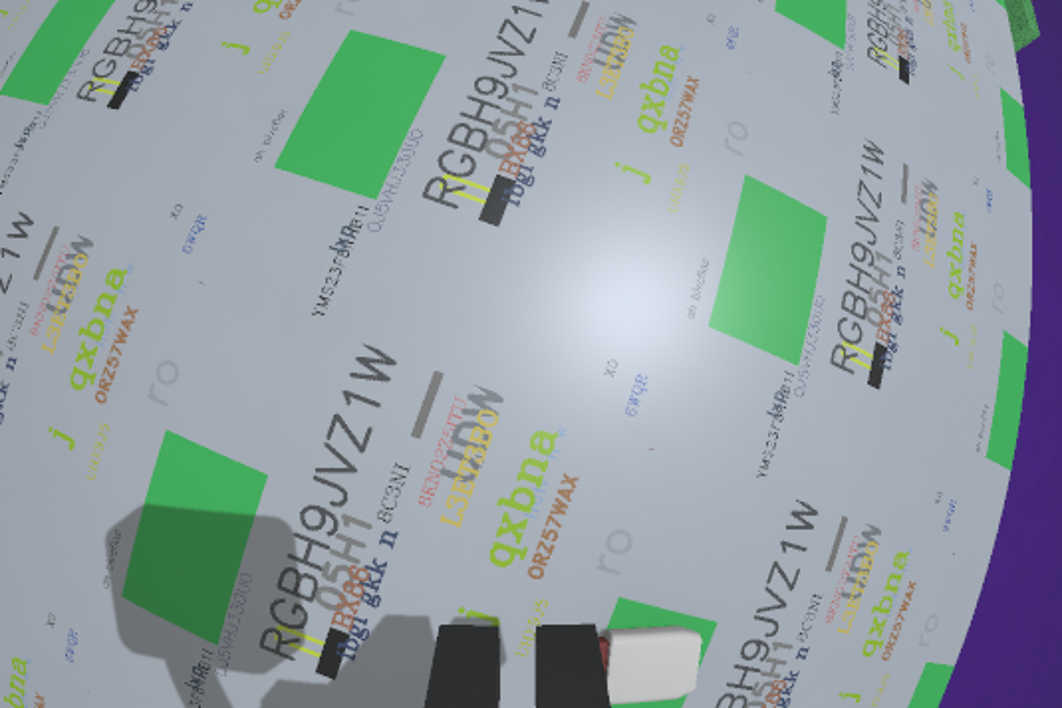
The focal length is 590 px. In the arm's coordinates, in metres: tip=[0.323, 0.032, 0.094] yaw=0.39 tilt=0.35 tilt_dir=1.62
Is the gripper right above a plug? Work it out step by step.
Plug: pixel (650, 663)
Spot straight below the gripper: (499, 598)
Gap right in the picture ≈ 0.044 m
Gap up in the picture ≈ -0.021 m
Picture right, in the arm's axes = (cos(yaw), sin(yaw)) = (cos(0.39), sin(0.39)) = (0.925, 0.380)
Picture up, in the arm's axes = (-sin(yaw), cos(yaw)) = (-0.380, 0.925)
Move = gap right × picture right + gap up × picture up = 0.044 × (0.925, 0.380) + (-0.021) × (-0.380, 0.925) = (0.049, -0.003) m
Target = tip + move = (0.323, 0.032) + (0.049, -0.003) = (0.372, 0.029) m
Length of the move = √(0.049² + (-0.003)²) = 0.049 m
Lined up (within 0.02 m)? 0.049 ≥ 0.02, so no
